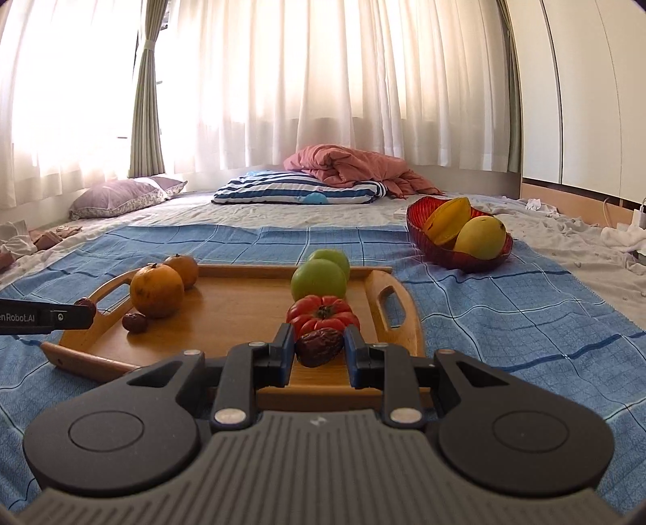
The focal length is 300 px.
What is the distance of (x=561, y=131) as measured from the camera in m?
0.974

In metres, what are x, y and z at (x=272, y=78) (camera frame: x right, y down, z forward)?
(-0.271, -1.044, 1.527)

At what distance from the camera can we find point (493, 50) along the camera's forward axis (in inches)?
53.20

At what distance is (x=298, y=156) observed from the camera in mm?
1316

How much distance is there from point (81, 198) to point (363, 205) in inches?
54.32

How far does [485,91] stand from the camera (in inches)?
57.12

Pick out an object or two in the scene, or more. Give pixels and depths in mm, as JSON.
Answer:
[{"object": "starfruit", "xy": [446, 222], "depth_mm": 527}, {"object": "red bowl", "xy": [428, 242], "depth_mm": 494}, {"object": "ribbed red tomato", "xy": [323, 315], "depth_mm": 257}, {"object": "yellow mango", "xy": [480, 236], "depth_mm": 449}]

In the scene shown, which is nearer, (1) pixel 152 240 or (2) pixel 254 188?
(1) pixel 152 240

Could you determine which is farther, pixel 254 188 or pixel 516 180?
pixel 516 180

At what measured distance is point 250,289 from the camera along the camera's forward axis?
0.397 m

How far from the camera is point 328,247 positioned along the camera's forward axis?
1.934 feet

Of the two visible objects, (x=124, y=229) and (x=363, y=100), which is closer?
(x=124, y=229)

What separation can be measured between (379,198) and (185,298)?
42.21 inches

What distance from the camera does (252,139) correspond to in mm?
1656

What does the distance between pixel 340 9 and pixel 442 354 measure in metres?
1.973

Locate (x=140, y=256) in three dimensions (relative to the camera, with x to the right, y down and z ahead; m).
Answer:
(-0.334, -0.001, 0.495)

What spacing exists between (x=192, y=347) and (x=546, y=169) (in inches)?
64.69

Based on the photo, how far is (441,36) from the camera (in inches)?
53.91
